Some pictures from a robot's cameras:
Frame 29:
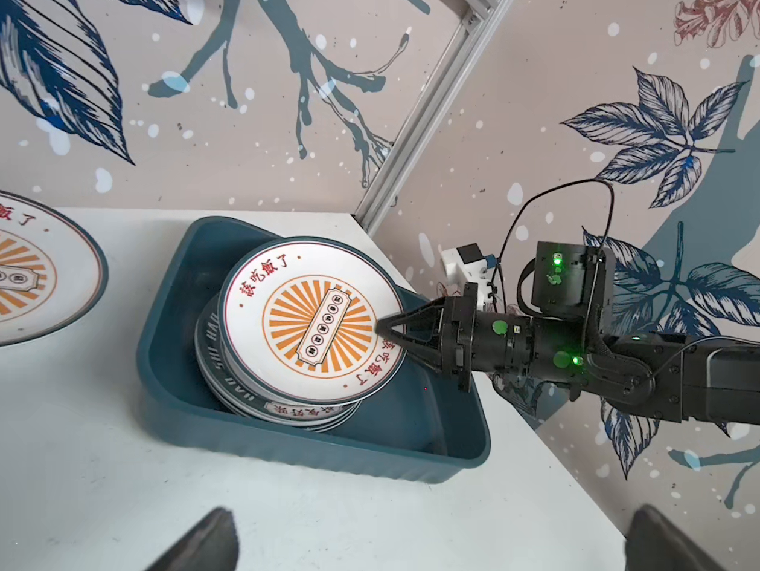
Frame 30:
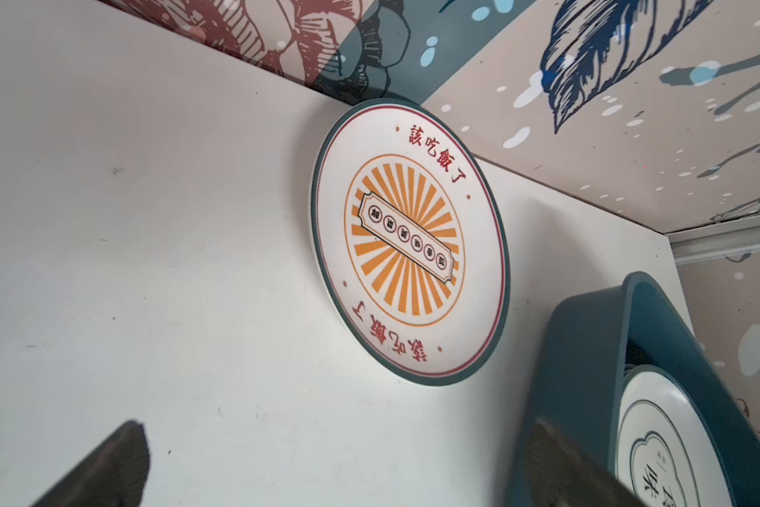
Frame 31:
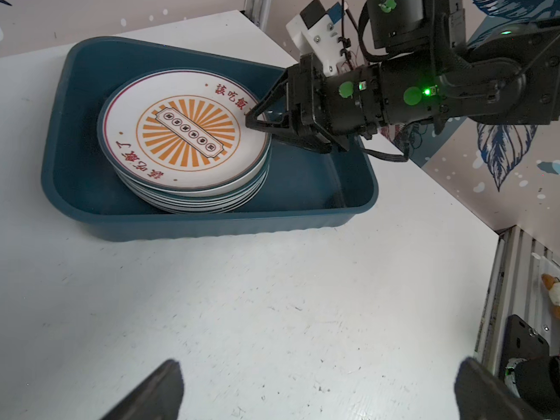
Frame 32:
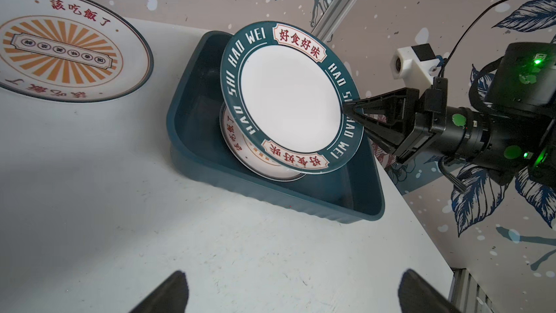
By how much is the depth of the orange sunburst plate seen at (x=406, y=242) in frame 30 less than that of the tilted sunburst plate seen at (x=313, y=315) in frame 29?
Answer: 14.3 cm.
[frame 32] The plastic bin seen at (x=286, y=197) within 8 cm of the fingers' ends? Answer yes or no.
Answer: No.
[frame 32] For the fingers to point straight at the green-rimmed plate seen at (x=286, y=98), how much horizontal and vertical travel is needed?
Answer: Left 0.4 cm, up 2.6 cm.
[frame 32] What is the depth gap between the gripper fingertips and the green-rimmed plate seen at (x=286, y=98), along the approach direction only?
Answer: Approximately 19.8 cm.
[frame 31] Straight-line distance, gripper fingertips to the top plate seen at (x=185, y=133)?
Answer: Approximately 32.3 cm.
